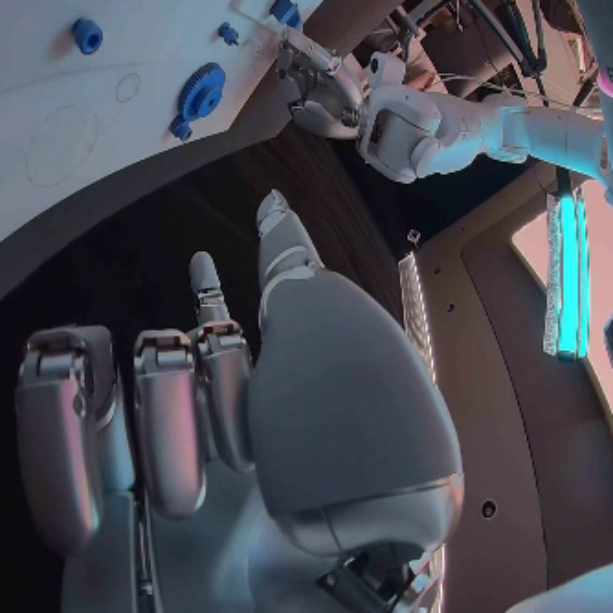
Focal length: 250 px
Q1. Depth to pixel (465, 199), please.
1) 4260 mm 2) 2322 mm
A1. 2) 2322 mm

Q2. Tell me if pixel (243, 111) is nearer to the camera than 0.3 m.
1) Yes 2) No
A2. 2) No

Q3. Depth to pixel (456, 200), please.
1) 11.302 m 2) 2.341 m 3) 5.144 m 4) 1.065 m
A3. 2) 2.341 m

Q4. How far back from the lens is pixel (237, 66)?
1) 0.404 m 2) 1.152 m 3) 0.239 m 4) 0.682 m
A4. 3) 0.239 m

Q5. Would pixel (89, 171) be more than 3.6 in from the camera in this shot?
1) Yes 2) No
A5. 1) Yes

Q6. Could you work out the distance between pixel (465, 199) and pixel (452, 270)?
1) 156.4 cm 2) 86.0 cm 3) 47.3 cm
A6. 2) 86.0 cm

